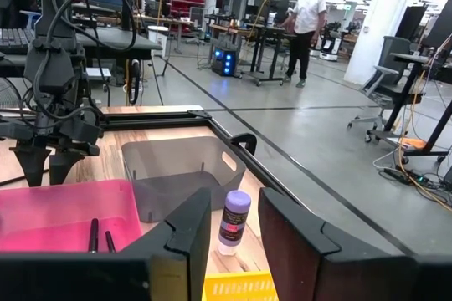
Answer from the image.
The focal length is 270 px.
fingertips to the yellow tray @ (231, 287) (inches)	9.4
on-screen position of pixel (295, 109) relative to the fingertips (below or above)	above
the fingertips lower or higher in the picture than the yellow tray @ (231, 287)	higher
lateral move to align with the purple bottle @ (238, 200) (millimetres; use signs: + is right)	27
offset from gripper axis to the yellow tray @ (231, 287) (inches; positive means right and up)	0.5, -7.7
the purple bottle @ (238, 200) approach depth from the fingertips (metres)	0.217
